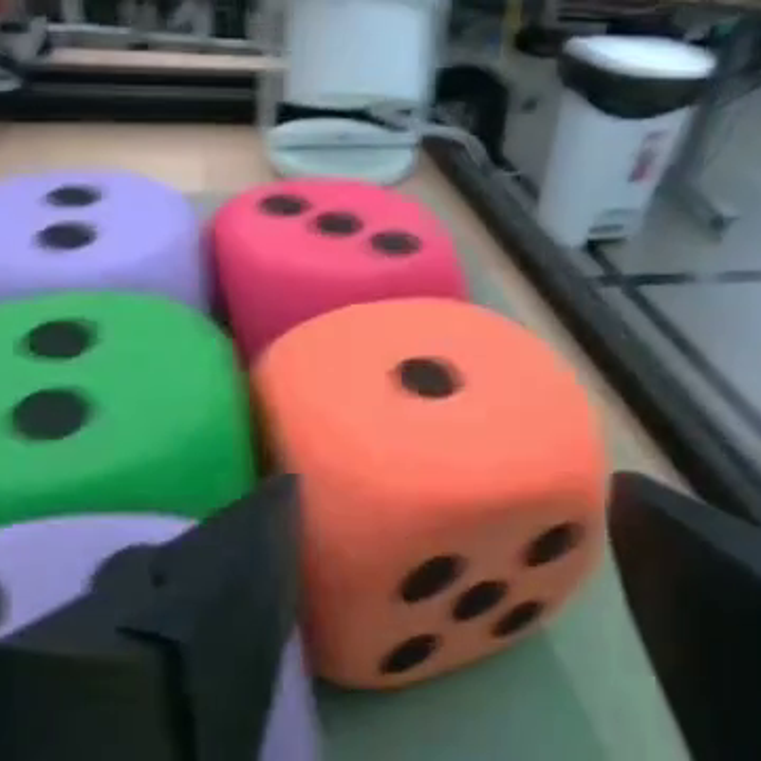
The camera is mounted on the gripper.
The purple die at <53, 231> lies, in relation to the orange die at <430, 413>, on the left side of it in the image.
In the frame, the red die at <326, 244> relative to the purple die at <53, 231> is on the right.
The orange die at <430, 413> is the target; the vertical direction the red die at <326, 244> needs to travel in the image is down.
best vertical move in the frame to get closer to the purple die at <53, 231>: up
